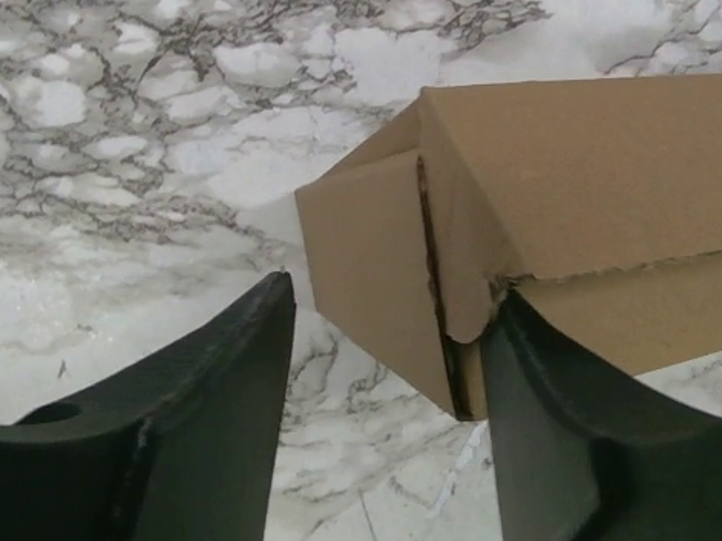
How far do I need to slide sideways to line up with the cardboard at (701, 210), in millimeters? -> 69 mm right, roughly.
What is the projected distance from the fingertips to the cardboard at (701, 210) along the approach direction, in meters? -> Close to 0.009 m.
